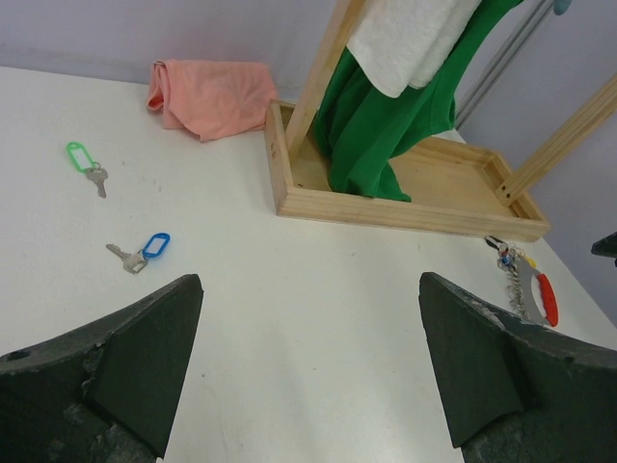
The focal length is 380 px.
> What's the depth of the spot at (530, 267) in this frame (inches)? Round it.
About 28 in.
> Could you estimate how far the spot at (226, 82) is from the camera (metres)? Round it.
About 0.64 m.
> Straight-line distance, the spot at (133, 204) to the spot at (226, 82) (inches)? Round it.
About 11 in.
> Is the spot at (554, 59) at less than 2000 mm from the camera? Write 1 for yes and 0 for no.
1
